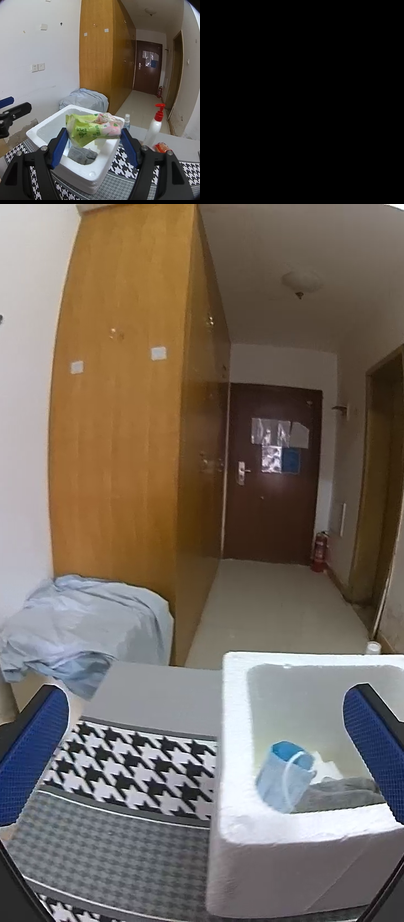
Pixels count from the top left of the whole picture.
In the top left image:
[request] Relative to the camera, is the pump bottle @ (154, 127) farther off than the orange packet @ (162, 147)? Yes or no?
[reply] no
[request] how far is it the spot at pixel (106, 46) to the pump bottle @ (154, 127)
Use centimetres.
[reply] about 127.4 cm
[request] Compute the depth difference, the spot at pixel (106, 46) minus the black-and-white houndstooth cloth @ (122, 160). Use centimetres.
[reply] about 91.6 cm
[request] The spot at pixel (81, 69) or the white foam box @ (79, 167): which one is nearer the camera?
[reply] the white foam box @ (79, 167)
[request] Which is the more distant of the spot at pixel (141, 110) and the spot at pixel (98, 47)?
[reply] the spot at pixel (141, 110)
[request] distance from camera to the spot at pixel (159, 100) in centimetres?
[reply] about 281.9 cm
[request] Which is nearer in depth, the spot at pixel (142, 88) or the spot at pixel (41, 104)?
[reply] the spot at pixel (41, 104)
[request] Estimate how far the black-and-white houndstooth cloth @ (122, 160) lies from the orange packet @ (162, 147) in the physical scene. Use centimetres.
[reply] about 17.7 cm
